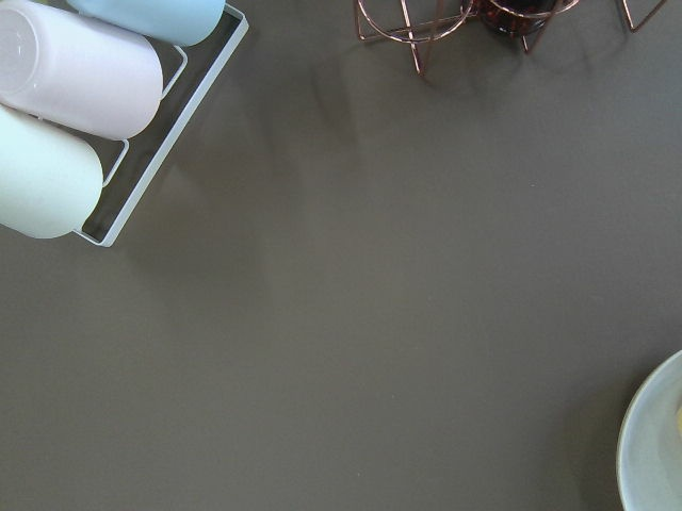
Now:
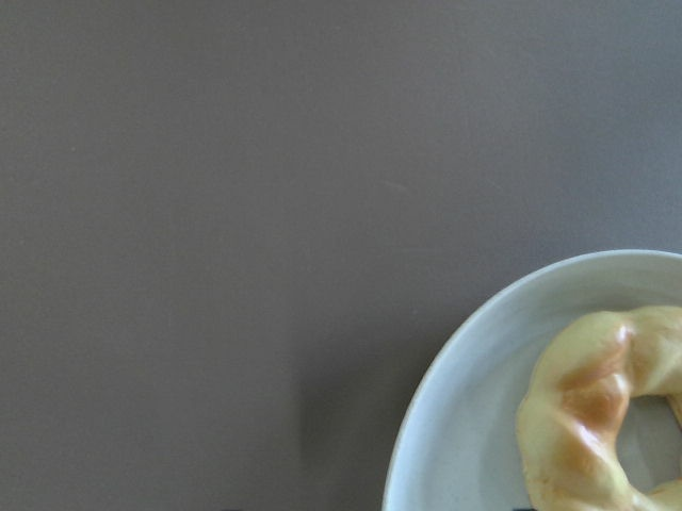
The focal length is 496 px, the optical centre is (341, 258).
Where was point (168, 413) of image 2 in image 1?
[496, 424]
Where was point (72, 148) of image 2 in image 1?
[426, 297]
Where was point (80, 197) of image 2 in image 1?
[435, 322]
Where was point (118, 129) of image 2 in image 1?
[446, 284]
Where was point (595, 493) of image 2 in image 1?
out of view
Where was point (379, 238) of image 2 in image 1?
[590, 327]
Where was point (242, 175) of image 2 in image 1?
[512, 300]
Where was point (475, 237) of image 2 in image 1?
[644, 320]
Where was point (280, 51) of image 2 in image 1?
[522, 227]
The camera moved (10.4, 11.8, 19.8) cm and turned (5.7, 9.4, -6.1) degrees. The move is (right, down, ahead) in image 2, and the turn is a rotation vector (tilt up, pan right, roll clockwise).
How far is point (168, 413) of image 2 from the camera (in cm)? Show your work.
Same point in image 1: (496, 424)
Lens distortion: small
Without the rotation = (496, 424) rotated by (-5.7, -9.4, 6.1) degrees = (394, 486)
Disparity in x = 394 - 168 = 226 px
Pixels from centre = 394 - 341 = 53 px
Depth = (focal length * move right - pixels from centre * move ahead) / disparity = (496 * 10.4 - 53 * 19.8) / 226 = (5158.4 - 1049.4) / 226 = 4109 / 226 = 18.2 cm
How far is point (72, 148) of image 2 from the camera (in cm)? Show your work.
Same point in image 1: (426, 297)
Lens distortion: small
Without the rotation = (426, 297) rotated by (-5.7, -9.4, 6.1) degrees = (337, 351)
Disparity in x = 337 - 72 = 265 px
Pixels from centre = 337 - 341 = -4 px
Depth = (focal length * move right - pixels from centre * move ahead) / disparity = (496 * 10.4 - (-4) * 19.8) / 265 = (5158.4 - (-79.2)) / 265 = 5237.6 / 265 = 19.8 cm
